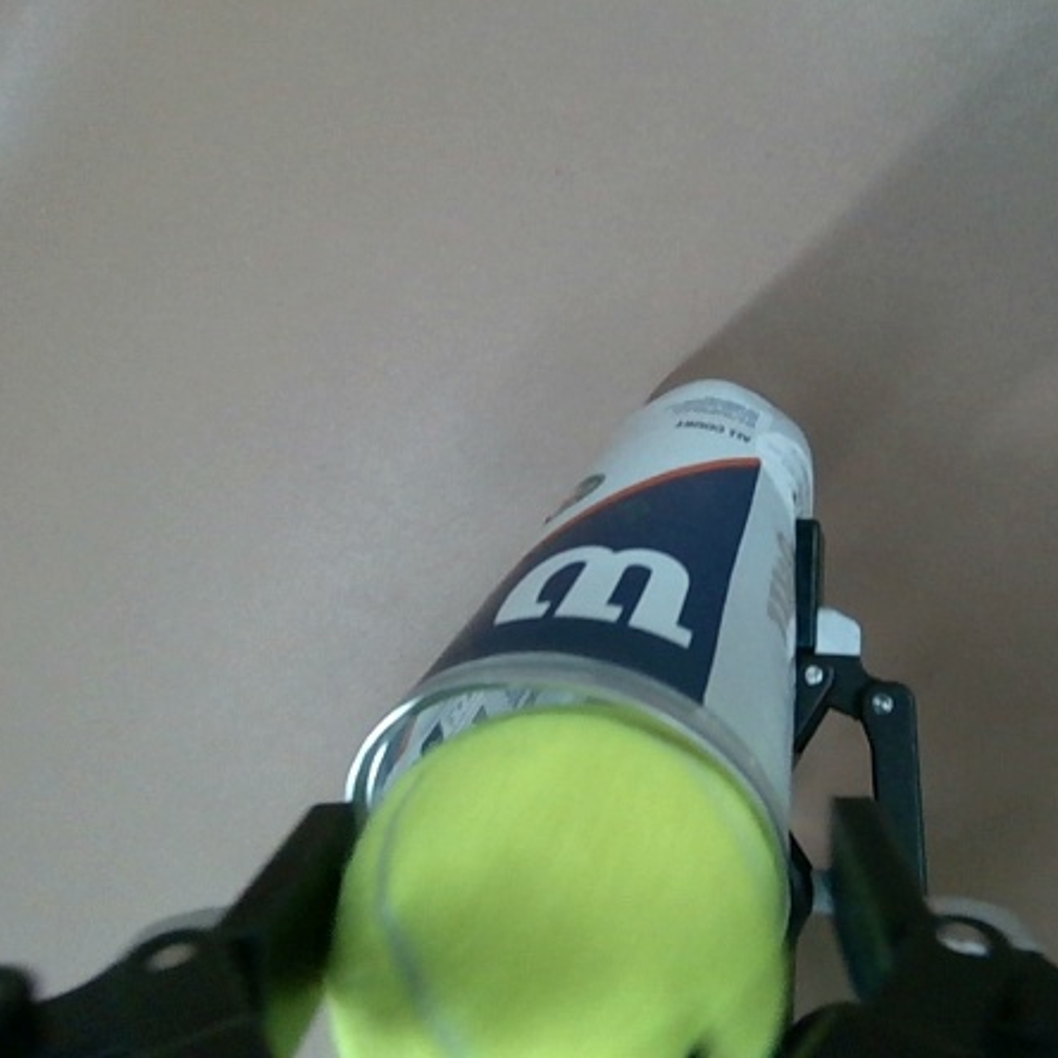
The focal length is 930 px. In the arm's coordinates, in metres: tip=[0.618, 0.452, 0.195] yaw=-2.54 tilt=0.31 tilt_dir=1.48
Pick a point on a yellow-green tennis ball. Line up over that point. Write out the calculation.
Yellow-green tennis ball: at (568, 892)
Going straight down, the gripper lands at: (727, 469)
Gap right in the picture ≈ 0.007 m (as if seen from straight overhead; perspective puts the point's pixel left of the landing spot)
Gap up in the picture ≈ 0.024 m (as if seen from straight overhead; perspective puts the point's pixel below the landing spot)
Picture right, in the arm's axes = (cos(yaw), sin(yaw)) = (cos(-2.54), sin(-2.54)) = (-0.824, -0.566)
Picture up, in the arm's axes = (-sin(yaw), cos(yaw)) = (0.566, -0.824)
Move = gap right × picture right + gap up × picture up = 0.007 × (-0.824, -0.566) + 0.024 × (0.566, -0.824) = (0.008, -0.024) m
Target = tip + move = (0.618, 0.452) + (0.008, -0.024) = (0.626, 0.428) m
Length of the move = √(0.008² + (-0.024)²) = 0.025 m
Lined up to begin with (within 0.02 m)? 0.025 ≥ 0.02, so no
